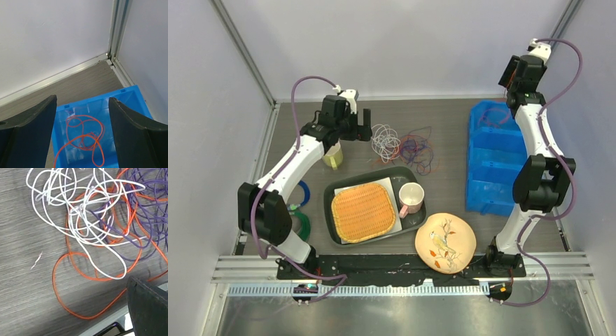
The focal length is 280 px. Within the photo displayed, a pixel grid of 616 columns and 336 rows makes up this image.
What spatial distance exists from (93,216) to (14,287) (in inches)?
5.16

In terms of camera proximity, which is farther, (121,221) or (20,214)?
(121,221)

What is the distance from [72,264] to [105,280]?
0.05 metres

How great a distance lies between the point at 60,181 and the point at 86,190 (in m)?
0.04

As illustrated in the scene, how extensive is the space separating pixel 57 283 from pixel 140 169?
0.597 ft

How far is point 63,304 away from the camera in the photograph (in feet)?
1.11

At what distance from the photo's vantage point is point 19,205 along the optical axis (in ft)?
1.06

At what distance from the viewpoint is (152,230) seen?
37.3 centimetres

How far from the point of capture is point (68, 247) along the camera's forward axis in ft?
1.11

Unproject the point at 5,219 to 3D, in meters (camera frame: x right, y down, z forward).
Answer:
(-0.093, -0.039, 0.320)

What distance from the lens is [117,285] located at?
359 millimetres

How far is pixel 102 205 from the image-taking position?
0.35m

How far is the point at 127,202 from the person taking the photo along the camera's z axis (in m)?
0.33

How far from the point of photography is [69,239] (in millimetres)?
343

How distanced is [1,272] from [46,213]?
0.09m

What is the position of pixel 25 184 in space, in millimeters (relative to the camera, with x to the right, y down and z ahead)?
(-71, -82, 327)

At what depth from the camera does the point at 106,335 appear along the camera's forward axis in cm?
32.9

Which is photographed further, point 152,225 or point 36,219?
point 152,225

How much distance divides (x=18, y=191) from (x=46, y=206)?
3.7 centimetres

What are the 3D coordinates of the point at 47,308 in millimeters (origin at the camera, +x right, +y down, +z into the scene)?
(-45, 68, 334)
